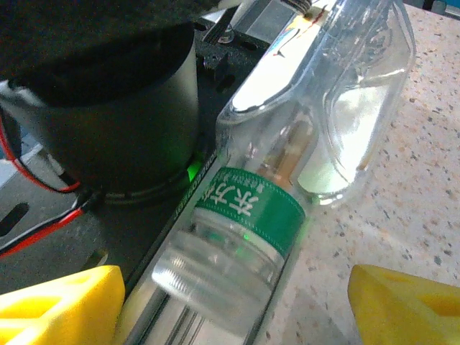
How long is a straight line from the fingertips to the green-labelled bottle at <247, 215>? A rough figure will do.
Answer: 2 cm
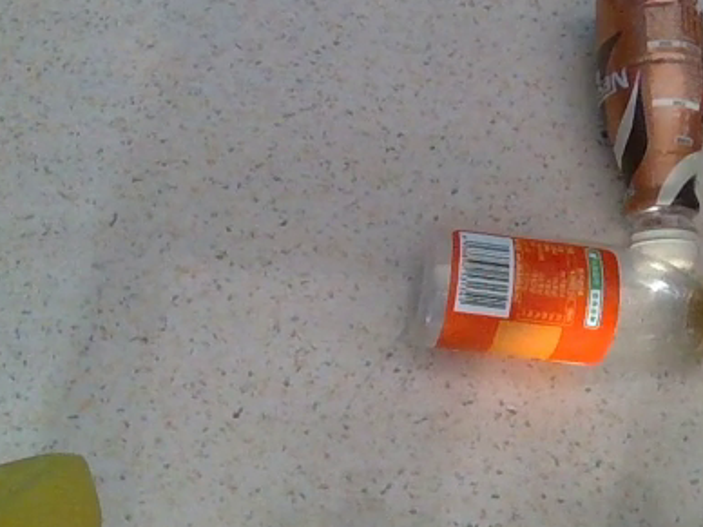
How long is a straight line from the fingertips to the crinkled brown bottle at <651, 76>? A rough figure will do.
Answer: 31 cm
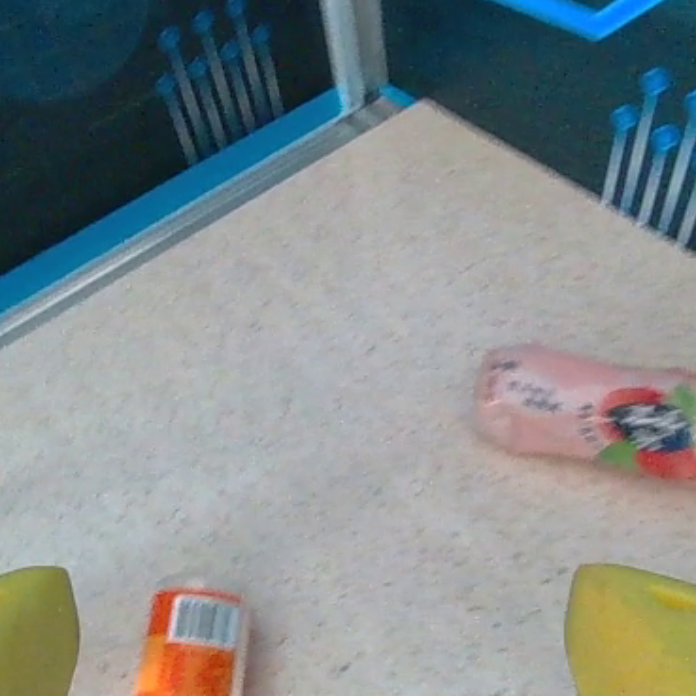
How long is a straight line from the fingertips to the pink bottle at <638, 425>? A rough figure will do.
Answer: 39 cm
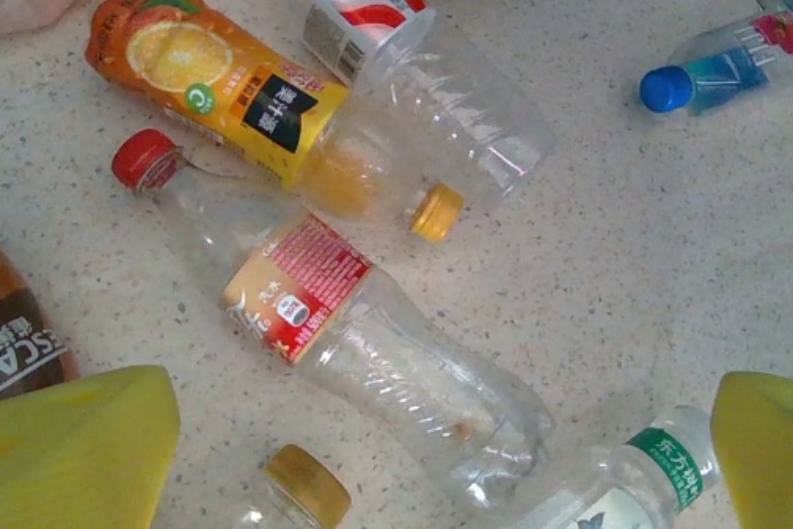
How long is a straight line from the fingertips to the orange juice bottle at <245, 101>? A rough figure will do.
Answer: 24 cm
